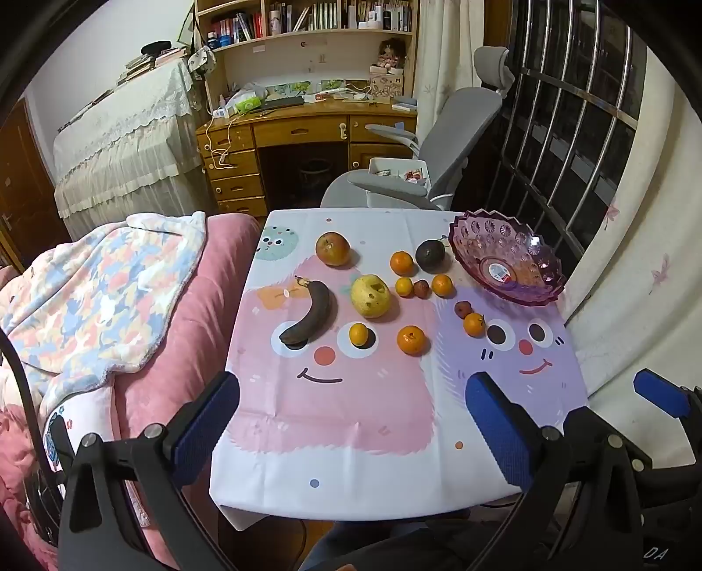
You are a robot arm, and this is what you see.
### Say the depth of the spot at x=521, y=457. Use cm. Digits only.
6.0

### Taking 60 cm as the threshold, is the spot at x=479, y=169 beyond it from the camera?
Yes.

### Camera-to-spot at x=535, y=317 range? Use cm. Digits only.
46.2

